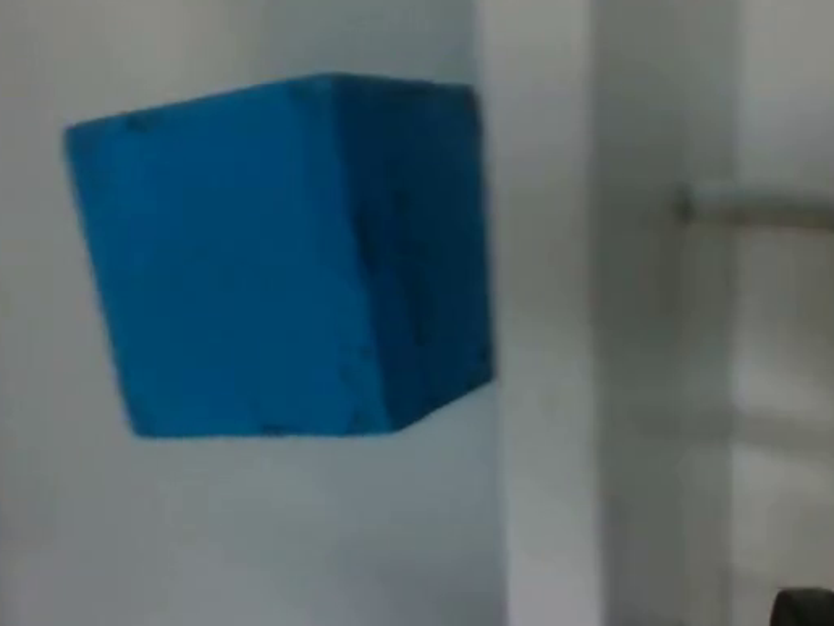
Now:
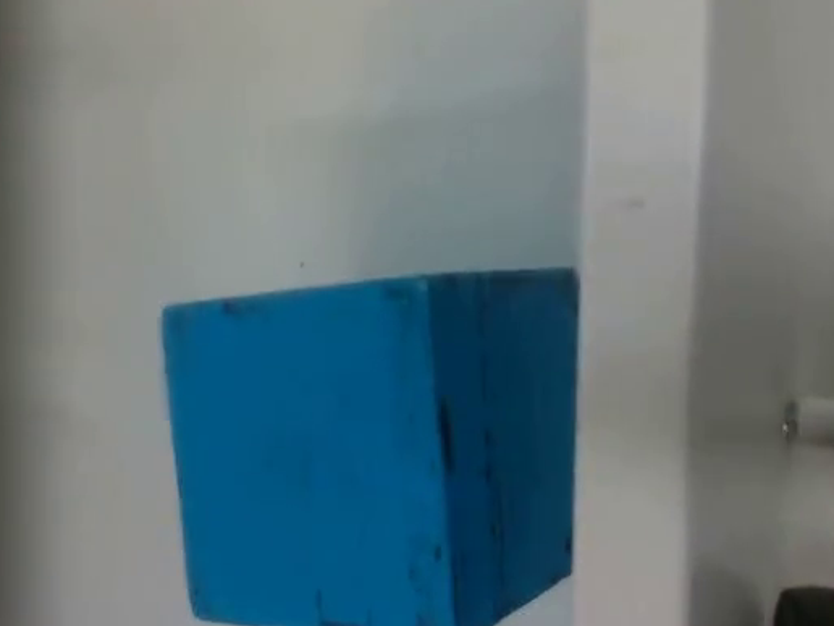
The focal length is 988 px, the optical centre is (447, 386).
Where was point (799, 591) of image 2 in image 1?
on the gripper
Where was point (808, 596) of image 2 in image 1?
on the gripper
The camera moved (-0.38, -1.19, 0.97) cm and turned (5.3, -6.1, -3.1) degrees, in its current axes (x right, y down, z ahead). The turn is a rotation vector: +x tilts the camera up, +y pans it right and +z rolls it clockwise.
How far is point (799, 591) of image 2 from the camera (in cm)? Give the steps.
In image 1: it moves with the camera, so can't triangulate
Depth by eye ≈ 11.6 cm
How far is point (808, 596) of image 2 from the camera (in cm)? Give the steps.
In image 1: it moves with the camera, so can't triangulate
Depth by eye ≈ 11.4 cm
